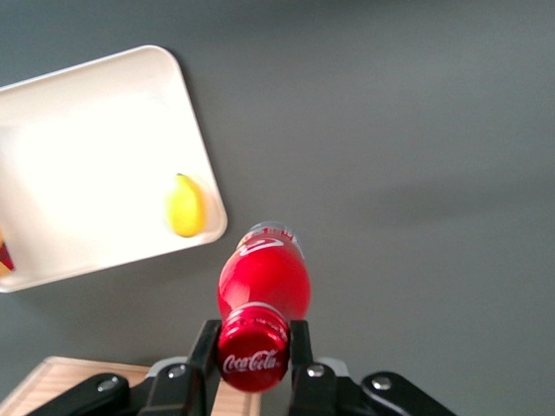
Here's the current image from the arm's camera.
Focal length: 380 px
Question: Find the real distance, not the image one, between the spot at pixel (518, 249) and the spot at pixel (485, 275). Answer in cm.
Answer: 5.8cm

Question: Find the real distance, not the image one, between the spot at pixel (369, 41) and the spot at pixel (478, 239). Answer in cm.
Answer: 30.9cm

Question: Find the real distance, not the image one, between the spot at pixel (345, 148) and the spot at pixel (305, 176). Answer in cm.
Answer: 6.4cm

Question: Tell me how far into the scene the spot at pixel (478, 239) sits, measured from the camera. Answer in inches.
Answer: 21.0in

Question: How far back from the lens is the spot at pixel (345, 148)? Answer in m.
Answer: 0.500m

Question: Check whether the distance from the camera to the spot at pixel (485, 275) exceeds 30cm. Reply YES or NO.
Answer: YES

